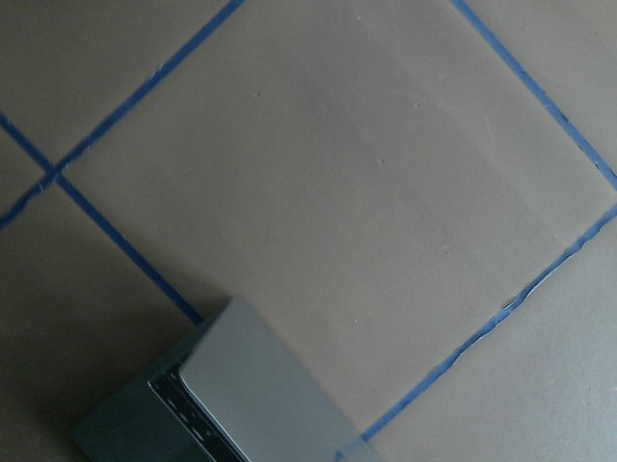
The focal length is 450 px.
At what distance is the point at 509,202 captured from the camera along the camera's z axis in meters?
0.45

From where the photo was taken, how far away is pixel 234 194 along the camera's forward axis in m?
0.44

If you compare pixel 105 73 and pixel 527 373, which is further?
pixel 527 373

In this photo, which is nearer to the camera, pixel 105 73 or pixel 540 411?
pixel 105 73

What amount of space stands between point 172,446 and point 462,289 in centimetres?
32.7

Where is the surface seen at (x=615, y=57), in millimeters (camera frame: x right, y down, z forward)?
(303, -175, 441)

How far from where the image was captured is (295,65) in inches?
17.02

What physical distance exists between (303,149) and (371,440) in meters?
0.30

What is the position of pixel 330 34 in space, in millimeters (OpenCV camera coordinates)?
(20, -192, 432)

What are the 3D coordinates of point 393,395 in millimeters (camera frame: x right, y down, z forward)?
(86, 163, 453)

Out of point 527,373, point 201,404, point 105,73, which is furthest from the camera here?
point 527,373

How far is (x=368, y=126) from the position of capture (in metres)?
0.44

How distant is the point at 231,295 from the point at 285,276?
0.184 feet

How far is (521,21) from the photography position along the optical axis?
1.431 feet

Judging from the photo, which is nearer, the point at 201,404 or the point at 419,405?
the point at 201,404

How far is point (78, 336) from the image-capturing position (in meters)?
0.44

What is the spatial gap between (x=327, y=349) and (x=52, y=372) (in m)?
0.27

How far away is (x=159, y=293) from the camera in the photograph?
0.44 m

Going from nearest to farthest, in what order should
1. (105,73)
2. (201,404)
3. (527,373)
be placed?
1. (201,404)
2. (105,73)
3. (527,373)

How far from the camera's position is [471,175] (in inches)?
17.44

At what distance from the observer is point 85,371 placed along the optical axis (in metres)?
0.44

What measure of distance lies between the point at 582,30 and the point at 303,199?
0.32 m

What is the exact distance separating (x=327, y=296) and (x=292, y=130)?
0.17 meters
